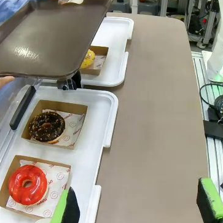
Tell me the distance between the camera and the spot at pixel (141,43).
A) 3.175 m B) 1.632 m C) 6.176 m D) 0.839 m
D
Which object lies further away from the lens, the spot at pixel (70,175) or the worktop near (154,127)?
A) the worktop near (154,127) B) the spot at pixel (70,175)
A
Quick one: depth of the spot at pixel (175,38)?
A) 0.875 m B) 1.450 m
A
